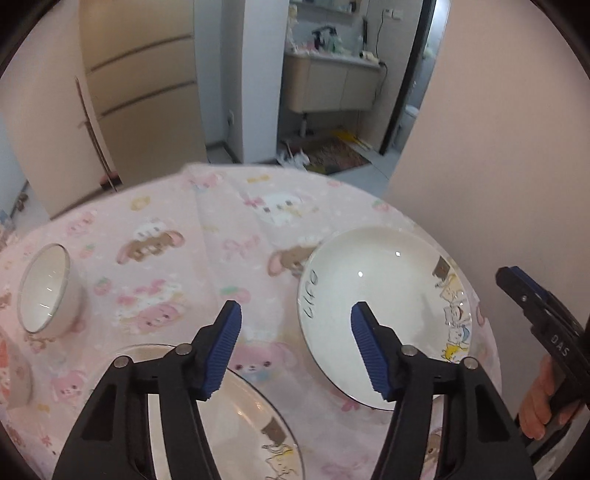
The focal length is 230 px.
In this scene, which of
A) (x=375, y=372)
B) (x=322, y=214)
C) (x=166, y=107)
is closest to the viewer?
(x=375, y=372)

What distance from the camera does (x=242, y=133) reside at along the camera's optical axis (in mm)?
1234

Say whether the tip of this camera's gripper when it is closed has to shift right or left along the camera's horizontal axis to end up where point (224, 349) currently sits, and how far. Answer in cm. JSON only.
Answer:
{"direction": "left", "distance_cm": 3.0}

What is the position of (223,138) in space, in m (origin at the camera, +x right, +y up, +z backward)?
(-0.550, 0.846, -1.578)

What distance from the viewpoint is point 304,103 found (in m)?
1.24

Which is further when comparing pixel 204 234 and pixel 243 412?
pixel 204 234

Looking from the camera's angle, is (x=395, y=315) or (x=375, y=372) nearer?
(x=375, y=372)

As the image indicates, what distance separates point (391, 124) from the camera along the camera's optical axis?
1617mm

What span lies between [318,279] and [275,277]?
0.158 ft

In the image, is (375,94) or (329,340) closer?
(329,340)

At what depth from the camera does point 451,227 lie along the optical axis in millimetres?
381

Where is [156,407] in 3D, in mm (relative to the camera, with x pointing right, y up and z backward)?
(-125, -147, -139)

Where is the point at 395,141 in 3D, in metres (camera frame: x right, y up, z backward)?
(1.035, 1.062, -1.965)

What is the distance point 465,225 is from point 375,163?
1.61 metres

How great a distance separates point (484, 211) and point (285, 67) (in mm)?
1329

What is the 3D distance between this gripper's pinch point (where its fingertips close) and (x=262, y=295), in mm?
104

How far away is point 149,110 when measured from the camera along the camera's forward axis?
754 mm

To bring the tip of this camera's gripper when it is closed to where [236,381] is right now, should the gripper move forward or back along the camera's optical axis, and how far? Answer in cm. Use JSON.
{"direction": "forward", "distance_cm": 2.0}

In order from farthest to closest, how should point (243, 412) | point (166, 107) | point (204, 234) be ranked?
point (166, 107) > point (204, 234) > point (243, 412)

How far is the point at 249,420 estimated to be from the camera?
0.476 ft

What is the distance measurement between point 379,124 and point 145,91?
1.78 metres

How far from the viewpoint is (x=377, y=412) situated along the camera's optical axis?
163mm

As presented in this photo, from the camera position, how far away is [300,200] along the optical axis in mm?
319

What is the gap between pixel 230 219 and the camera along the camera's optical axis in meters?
0.28

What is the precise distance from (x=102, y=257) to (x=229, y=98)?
1362 mm

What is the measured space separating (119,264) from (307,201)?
0.27 meters

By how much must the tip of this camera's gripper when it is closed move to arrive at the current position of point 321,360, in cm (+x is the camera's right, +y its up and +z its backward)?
(2.4, -6.2, -4.4)
